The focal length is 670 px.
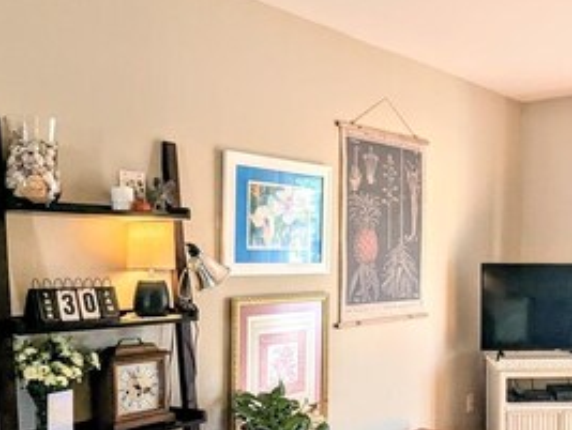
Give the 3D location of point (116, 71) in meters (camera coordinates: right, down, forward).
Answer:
(-0.59, -0.51, 2.68)

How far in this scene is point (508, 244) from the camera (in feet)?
15.3

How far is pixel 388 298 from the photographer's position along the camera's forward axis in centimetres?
365

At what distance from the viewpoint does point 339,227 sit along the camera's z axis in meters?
3.41

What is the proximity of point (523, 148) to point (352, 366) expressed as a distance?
2.29m

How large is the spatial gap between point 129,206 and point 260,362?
0.94 metres

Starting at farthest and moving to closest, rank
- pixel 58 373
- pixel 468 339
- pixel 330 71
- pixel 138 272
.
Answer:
pixel 468 339, pixel 330 71, pixel 138 272, pixel 58 373

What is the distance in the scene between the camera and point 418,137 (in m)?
3.89

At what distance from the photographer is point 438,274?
4.03 metres

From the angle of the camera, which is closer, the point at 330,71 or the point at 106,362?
the point at 106,362

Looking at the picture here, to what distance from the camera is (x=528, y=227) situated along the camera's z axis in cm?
468

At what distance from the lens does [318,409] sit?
323 centimetres

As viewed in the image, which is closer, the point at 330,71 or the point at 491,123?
the point at 330,71

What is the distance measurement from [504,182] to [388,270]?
146 cm

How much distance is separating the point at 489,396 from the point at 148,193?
256 cm

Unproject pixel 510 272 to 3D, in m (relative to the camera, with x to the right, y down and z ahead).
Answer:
(1.40, 0.36, 4.01)

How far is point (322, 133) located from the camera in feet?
11.1

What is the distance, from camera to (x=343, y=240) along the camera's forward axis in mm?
3415

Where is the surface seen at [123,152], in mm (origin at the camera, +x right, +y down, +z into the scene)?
(-574, -219, 2673)

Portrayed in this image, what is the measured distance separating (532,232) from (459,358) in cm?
115

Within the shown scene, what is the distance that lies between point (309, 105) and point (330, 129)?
0.17m

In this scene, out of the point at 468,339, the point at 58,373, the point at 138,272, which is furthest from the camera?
the point at 468,339

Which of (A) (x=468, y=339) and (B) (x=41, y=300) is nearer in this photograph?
(B) (x=41, y=300)
